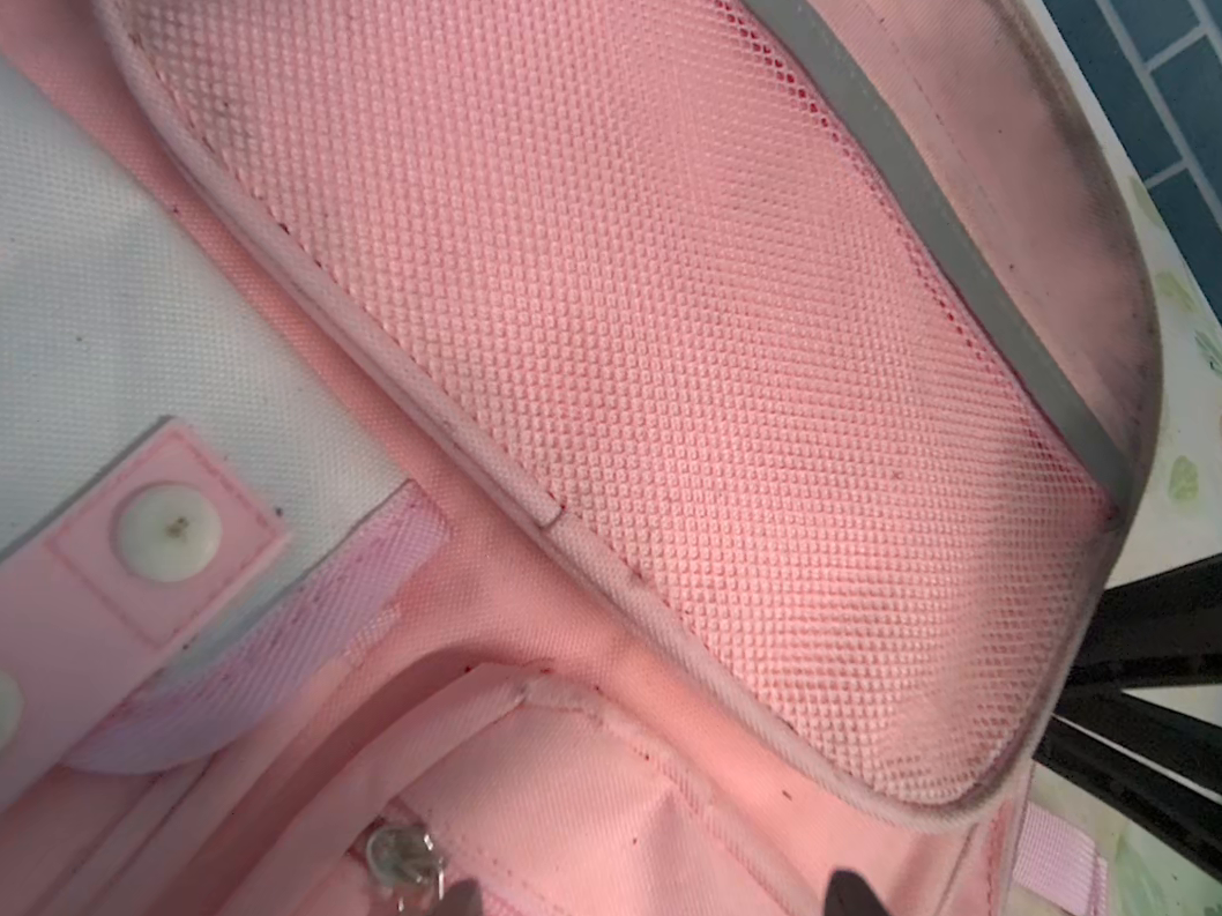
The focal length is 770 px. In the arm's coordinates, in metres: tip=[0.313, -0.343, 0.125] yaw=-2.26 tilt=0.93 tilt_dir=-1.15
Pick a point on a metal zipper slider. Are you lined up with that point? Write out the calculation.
Metal zipper slider: at (400, 861)
Going straight down, the gripper lands at: (513, 862)
Gap right in the picture ≈ -0.017 m
Gap up in the picture ≈ 0.002 m
Picture right, in the arm's axes = (cos(yaw), sin(yaw)) = (cos(-2.26), sin(-2.26)) = (-0.636, -0.772)
Picture up, in the arm's axes = (-sin(yaw), cos(yaw)) = (0.772, -0.636)
Move = gap right × picture right + gap up × picture up = -0.017 × (-0.636, -0.772) + 0.002 × (0.772, -0.636) = (0.012, 0.012) m
Target = tip + move = (0.313, -0.343) + (0.012, 0.012) = (0.325, -0.331) m
Length of the move = √(0.012² + 0.012²) = 0.017 m
Lined up (within 0.02 m)? 0.017 < 0.02, so yes
